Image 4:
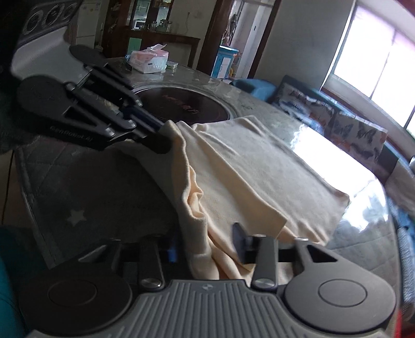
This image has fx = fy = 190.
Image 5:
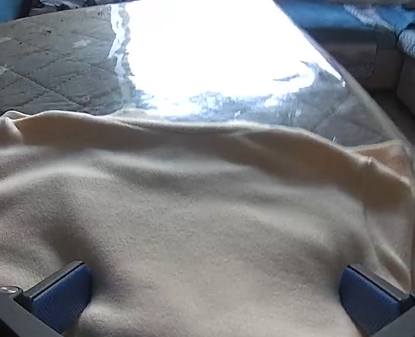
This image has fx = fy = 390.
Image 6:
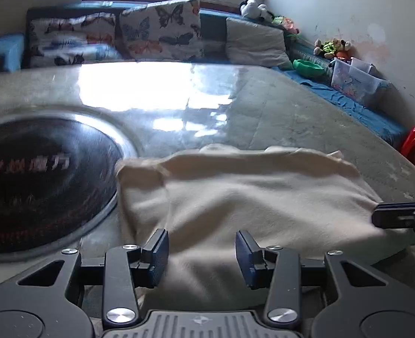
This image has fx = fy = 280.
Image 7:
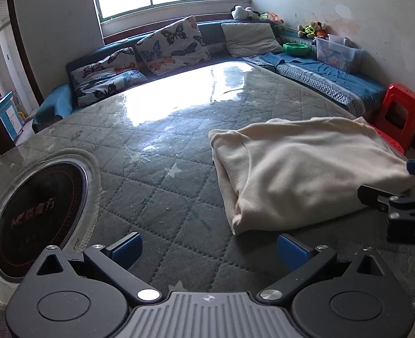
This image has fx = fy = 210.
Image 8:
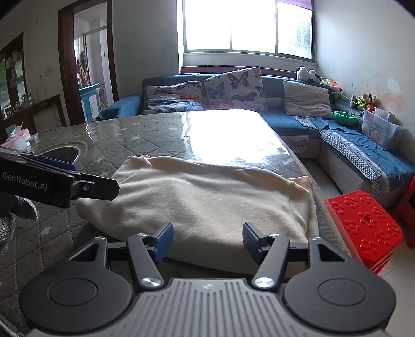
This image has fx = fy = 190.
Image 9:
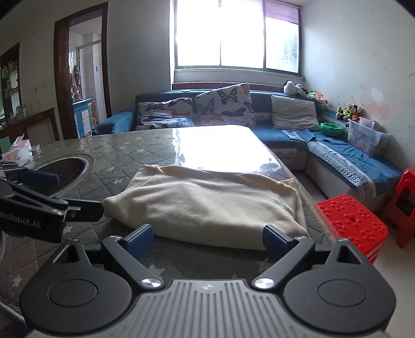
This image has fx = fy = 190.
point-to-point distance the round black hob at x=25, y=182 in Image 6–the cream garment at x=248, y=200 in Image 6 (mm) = 207
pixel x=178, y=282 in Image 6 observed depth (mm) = 151
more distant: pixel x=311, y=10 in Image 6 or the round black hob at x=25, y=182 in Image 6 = pixel x=311, y=10 in Image 6
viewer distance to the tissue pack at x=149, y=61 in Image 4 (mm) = 519
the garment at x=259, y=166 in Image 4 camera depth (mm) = 289
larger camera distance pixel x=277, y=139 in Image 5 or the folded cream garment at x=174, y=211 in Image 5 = pixel x=277, y=139 in Image 5
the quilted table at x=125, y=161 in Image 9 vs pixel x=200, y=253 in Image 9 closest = pixel x=200, y=253 in Image 9
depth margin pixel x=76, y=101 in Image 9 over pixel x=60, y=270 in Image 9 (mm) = 2968
